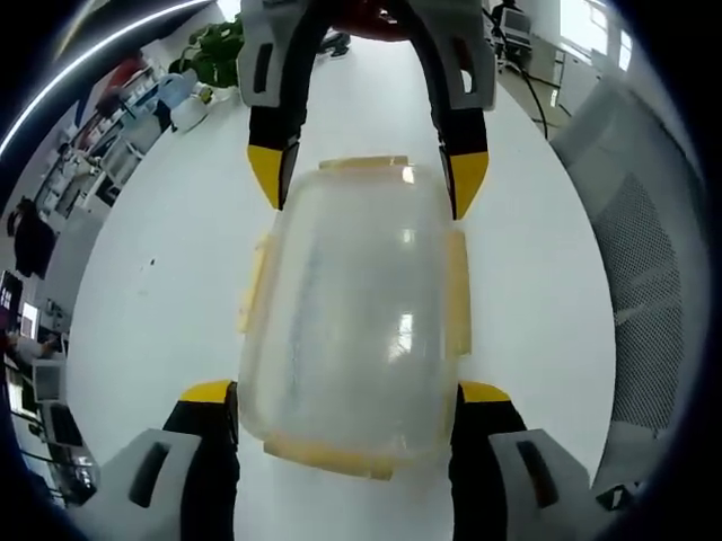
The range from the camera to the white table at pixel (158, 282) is 10.2 in.
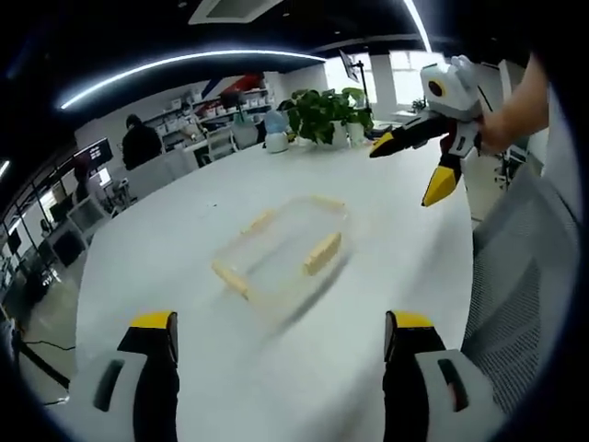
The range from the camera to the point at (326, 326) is 7.7 in.
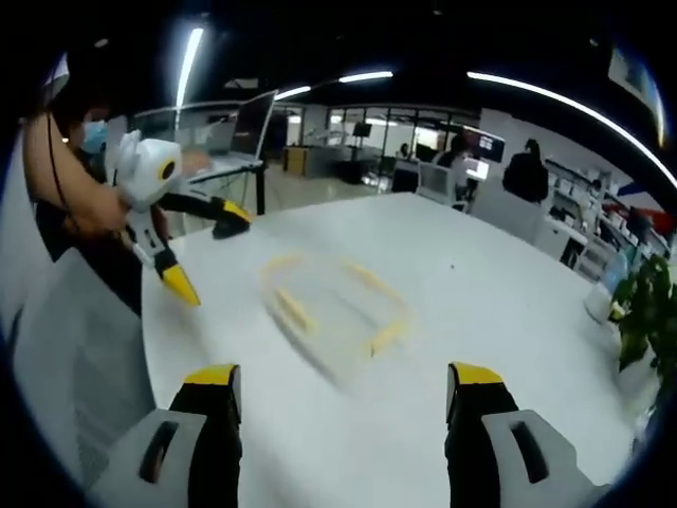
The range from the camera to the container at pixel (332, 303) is 13.5 in.
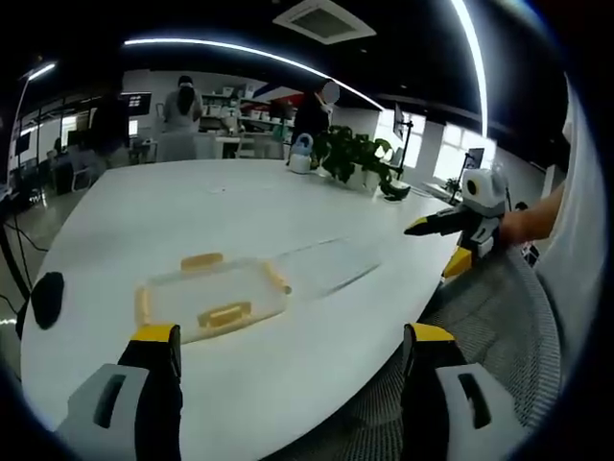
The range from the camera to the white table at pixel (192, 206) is 17.8 in.
